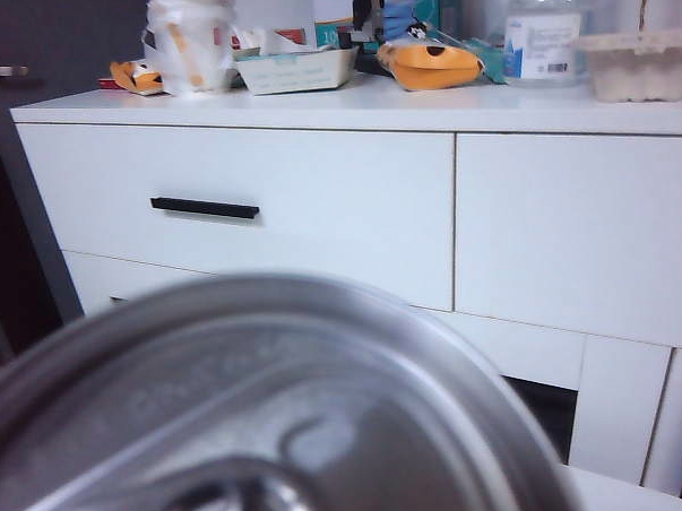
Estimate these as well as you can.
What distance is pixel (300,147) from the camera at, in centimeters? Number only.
53.1
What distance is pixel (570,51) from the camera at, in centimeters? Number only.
47.6
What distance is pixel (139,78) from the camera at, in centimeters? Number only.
65.4
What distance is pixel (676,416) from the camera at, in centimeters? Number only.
48.0
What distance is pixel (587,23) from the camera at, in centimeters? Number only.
47.1
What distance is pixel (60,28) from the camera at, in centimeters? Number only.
132.1
